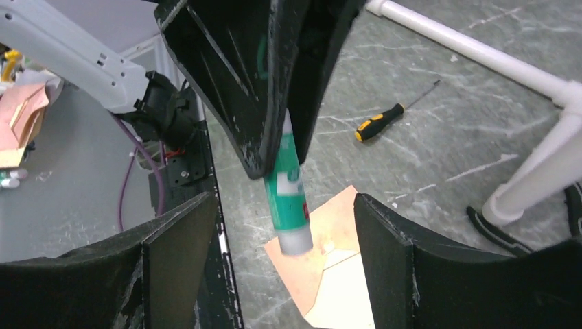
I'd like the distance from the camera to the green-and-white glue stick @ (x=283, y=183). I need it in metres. around 0.145 metres
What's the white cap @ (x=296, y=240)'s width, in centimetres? around 1.7 centimetres
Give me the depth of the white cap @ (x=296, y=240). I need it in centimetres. around 15.0 centimetres
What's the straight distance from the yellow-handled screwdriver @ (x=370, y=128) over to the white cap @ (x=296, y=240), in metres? around 0.327 metres
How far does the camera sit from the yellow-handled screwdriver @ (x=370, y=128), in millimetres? around 444 millimetres
